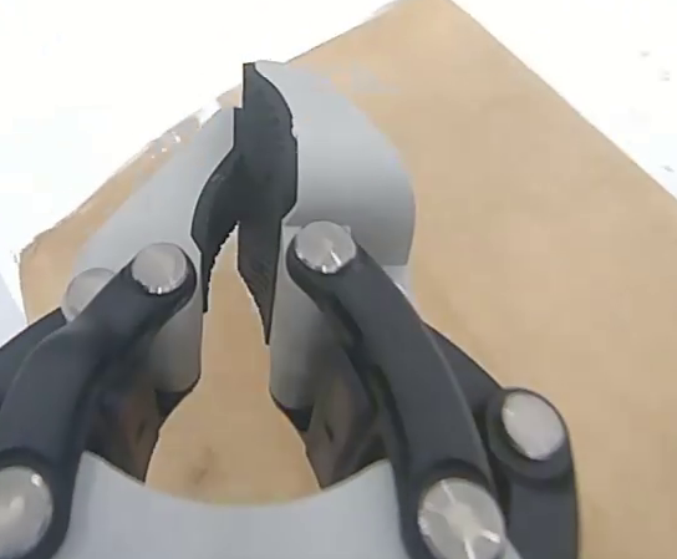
Operator: Find the distance between the spot at pixel (x=407, y=309) and the camera. [cm]
Robot: 8.3
Operator: How far is the spot at pixel (x=235, y=340) away from the spot at pixel (x=407, y=309) in cm?
Robot: 16.1
Operator: What distance is the spot at pixel (x=186, y=228) from the camera at in cm?
Robot: 9.2
Operator: Let me know the depth of the spot at pixel (x=47, y=188). [cm]
Robot: 50.2
Operator: How far off is the spot at pixel (x=186, y=228) from the spot at pixel (x=113, y=455) in cm?
Robot: 3.2
Operator: How far back from the lens is the spot at pixel (x=663, y=534) in cm?
Robot: 19.2
